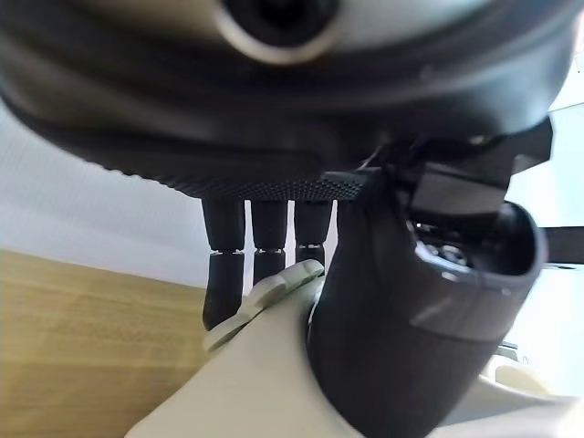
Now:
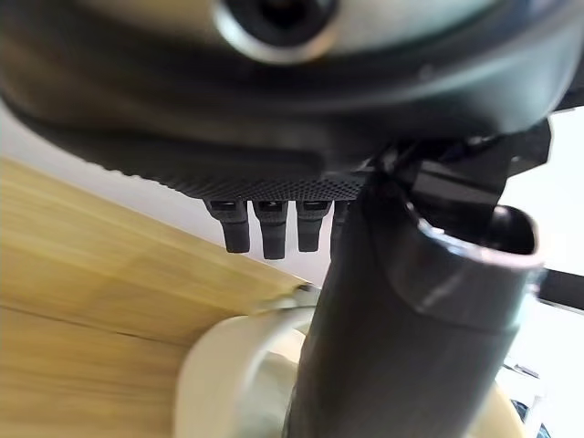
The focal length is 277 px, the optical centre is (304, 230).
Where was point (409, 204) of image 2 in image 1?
on the gripper
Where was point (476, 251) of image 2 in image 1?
moved
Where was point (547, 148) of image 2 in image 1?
on the gripper
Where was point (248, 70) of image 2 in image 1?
on the gripper
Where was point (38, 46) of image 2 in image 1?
on the gripper
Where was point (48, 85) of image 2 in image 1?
on the gripper
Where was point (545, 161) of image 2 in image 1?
on the gripper
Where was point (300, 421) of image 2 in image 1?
out of view
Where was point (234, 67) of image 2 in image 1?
on the gripper
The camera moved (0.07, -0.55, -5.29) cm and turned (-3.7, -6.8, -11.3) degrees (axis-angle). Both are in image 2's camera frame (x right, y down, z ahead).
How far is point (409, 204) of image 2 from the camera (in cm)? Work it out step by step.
In image 1: it moves with the camera, so can't triangulate
Depth by eye ≈ 5.8 cm
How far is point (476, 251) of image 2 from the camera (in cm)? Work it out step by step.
In image 1: it moved, so can't triangulate
Depth by eye ≈ 5.2 cm
